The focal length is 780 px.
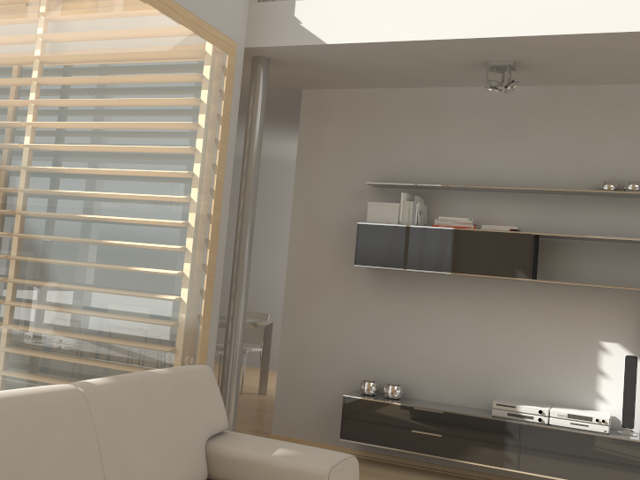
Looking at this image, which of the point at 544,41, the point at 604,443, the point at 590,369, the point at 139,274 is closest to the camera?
the point at 139,274

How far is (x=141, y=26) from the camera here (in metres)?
4.00

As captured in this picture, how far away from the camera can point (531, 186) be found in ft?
17.7

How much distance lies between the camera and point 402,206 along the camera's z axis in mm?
5465

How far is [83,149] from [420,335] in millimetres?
2907

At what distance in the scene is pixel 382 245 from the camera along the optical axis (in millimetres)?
5452

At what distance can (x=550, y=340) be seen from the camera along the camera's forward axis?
17.4 ft

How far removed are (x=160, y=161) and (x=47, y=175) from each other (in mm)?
906

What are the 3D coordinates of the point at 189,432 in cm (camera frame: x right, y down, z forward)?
(-50, 73, 297)

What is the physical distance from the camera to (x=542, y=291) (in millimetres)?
5332

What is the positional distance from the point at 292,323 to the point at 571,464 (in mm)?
2178

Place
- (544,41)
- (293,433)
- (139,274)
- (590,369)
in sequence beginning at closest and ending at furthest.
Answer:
(139,274), (544,41), (590,369), (293,433)

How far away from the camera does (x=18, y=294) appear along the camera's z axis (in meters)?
3.32

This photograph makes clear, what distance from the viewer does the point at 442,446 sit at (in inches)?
205

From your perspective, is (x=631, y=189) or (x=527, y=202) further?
(x=527, y=202)

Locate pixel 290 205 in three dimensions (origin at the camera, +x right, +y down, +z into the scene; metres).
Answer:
(-0.39, -0.46, 10.23)

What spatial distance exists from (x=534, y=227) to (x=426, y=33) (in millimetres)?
1599

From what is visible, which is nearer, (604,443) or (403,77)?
(604,443)

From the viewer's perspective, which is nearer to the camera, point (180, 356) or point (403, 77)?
point (180, 356)

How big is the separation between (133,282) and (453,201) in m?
2.50

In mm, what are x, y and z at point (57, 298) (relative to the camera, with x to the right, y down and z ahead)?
(-1202, 269, 3552)

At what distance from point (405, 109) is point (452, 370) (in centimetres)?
190

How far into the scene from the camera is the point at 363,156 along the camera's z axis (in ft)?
19.3
